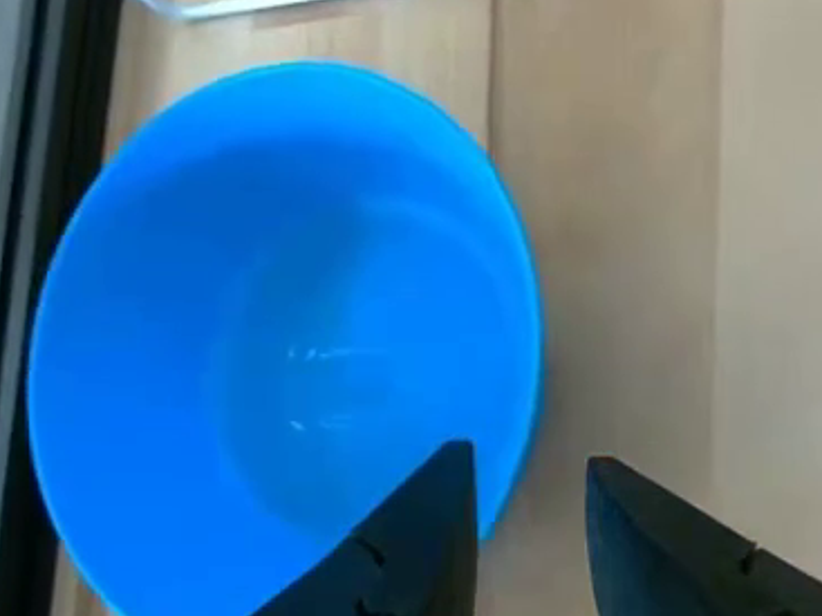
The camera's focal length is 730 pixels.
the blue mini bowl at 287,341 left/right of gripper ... left
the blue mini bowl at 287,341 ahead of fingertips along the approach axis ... 85 millimetres
